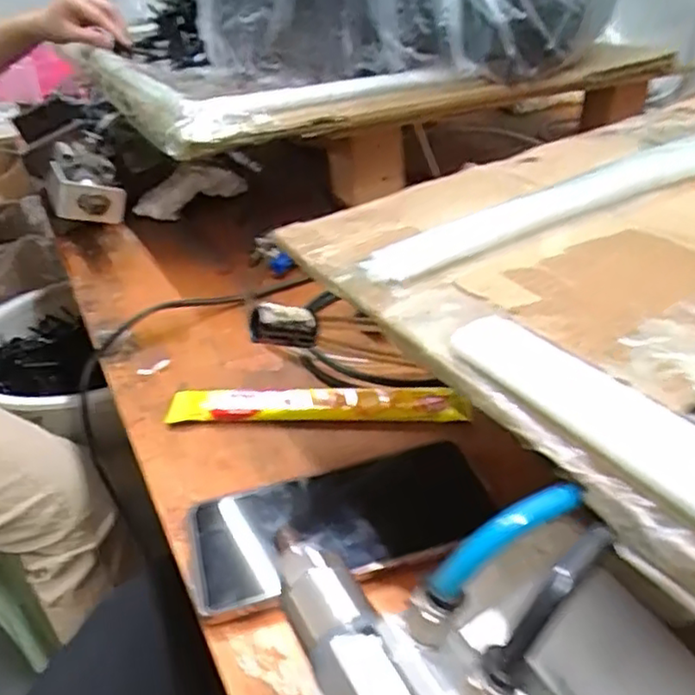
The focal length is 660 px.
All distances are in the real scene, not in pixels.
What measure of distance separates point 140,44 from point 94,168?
301 mm

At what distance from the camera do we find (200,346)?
1.722 feet

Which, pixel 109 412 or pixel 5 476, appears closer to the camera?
pixel 5 476

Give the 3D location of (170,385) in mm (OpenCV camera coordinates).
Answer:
(-130, 28, 484)

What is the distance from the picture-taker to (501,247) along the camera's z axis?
333 mm

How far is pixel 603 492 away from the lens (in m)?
0.192

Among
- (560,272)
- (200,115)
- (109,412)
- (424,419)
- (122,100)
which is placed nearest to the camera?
(560,272)

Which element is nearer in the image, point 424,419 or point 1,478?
point 424,419

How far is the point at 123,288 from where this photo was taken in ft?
2.042

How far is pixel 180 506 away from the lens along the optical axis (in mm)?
375

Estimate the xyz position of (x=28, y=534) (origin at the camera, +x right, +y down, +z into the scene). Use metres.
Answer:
(-0.352, 0.206, 0.727)

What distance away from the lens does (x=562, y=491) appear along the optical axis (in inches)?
7.93

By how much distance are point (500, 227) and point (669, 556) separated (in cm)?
20.1

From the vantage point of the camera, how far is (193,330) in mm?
542

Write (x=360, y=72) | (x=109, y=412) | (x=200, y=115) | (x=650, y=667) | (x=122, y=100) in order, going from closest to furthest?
1. (x=650, y=667)
2. (x=200, y=115)
3. (x=360, y=72)
4. (x=122, y=100)
5. (x=109, y=412)

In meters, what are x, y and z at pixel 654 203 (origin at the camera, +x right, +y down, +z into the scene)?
(0.167, -0.078, 0.358)

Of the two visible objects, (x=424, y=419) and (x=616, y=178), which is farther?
(x=424, y=419)

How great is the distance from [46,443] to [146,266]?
26.5 cm

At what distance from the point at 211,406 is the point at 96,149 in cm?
39.2

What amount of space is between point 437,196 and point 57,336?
2.280ft

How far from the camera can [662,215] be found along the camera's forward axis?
0.348 m

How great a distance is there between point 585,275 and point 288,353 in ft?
0.833

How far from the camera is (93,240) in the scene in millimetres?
709
